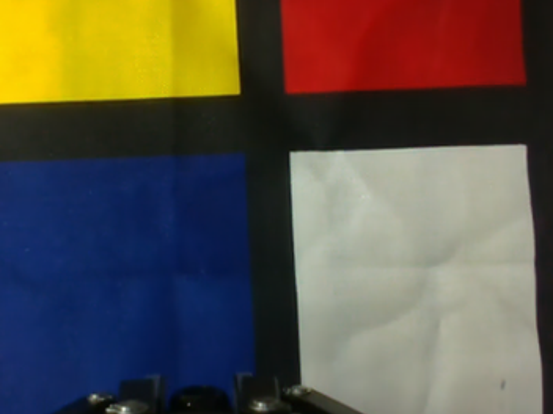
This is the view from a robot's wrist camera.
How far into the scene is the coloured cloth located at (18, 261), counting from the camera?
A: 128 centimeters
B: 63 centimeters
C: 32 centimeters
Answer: C
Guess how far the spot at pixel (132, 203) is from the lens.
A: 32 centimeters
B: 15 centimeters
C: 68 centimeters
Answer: A
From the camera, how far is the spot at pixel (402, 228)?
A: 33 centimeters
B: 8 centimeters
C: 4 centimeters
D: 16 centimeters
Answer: A
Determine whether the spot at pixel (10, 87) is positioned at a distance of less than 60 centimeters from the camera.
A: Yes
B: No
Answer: A
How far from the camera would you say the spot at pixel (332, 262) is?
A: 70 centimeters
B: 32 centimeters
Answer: B
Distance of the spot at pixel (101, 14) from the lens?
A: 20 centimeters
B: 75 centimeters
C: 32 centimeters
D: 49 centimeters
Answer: C
